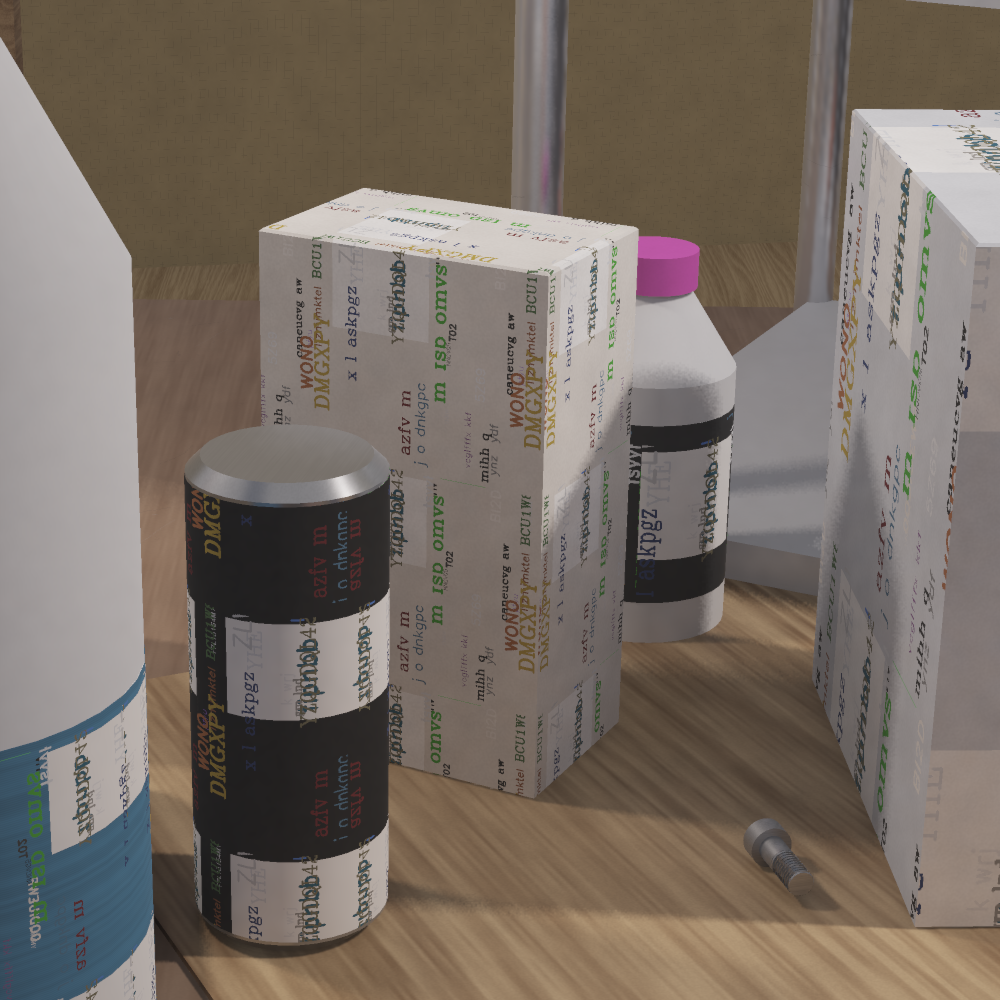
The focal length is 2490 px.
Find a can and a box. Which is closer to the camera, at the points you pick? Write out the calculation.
Can: at (289, 683), depth ~ 63.6 cm
Box: at (475, 456), depth ~ 72.3 cm
Depths: 63.6 < 72.3
Answer: can
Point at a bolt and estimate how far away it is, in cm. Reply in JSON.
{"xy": [777, 855], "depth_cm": 70.4}
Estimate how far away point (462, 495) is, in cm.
73.0
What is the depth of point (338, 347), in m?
0.73
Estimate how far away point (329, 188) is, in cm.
402.6
